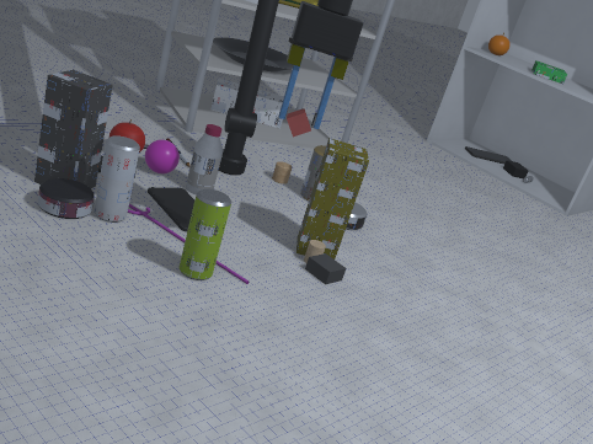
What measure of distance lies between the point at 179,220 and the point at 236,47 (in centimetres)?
77.7

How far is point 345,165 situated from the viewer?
1.193 meters

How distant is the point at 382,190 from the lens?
170.9 cm

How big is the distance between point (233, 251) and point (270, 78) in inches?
25.34

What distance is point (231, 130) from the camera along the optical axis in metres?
1.481

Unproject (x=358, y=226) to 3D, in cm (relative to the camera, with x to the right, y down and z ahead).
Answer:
(12.6, 1.0, 143.1)

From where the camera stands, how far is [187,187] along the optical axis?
137.3 cm

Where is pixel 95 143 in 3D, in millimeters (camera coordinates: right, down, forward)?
(-342, -133, 1215)

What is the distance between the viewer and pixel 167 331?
3.079 ft

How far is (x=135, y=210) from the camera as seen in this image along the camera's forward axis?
1.229 m

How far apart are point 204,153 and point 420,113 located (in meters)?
1.435

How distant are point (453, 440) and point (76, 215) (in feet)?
2.210

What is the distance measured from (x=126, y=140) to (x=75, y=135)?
9.2 centimetres

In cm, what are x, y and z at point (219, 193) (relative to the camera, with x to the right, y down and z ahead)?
(-11.5, -4.2, 105.8)

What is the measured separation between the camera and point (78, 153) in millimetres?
1178

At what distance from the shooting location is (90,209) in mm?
1163

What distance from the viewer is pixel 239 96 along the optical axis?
57.85 inches
